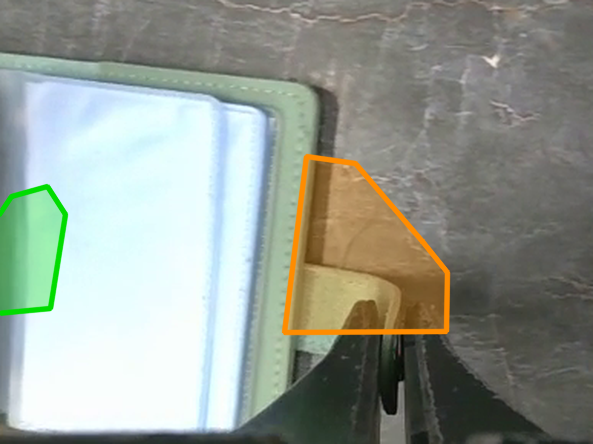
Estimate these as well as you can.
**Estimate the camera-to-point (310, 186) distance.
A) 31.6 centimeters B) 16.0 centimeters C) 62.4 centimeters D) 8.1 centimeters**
B

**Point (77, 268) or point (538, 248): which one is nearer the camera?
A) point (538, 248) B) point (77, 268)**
A

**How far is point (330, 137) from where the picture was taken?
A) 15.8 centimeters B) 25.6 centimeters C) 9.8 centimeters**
A

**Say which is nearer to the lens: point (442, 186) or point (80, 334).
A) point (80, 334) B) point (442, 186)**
B

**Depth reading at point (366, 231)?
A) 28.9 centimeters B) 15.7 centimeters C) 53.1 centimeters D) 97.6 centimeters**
B

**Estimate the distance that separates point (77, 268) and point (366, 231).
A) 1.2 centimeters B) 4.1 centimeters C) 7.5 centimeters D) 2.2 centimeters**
C

